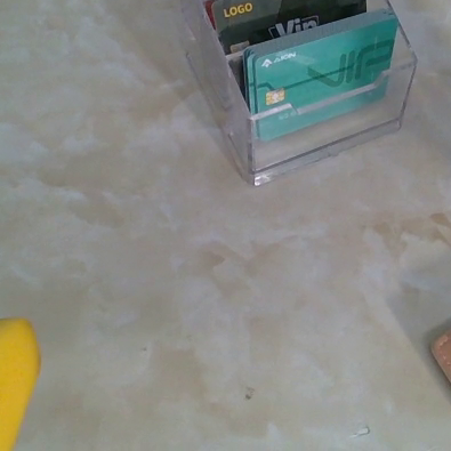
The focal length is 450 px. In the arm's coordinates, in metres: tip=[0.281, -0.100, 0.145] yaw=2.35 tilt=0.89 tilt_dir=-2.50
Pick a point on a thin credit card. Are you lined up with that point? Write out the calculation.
Thin credit card: pixel (268, 8)
Going straight down, the gripper lands at: (213, 365)
Error right in the image: about 0.017 m
Error up in the image: about 0.168 m
Image right, in the arm's axes = (cos(yaw), sin(yaw)) = (cos(2.35), sin(2.35)) = (-0.703, 0.711)
Image up, in the arm's axes = (-sin(yaw), cos(yaw)) = (-0.711, -0.703)
Move = error right * image right + error up * image up = 0.017 * (-0.703, 0.711) + 0.168 * (-0.711, -0.703) = (-0.131, -0.106) m
Goal = tip + move = (0.281, -0.100) + (-0.131, -0.106) = (0.150, -0.206) m
Distance to move = sqrt((-0.131)^2 + (-0.106)^2) = 0.169 m
Lined up (within 0.02 m)? 0.169 >= 0.02, so no
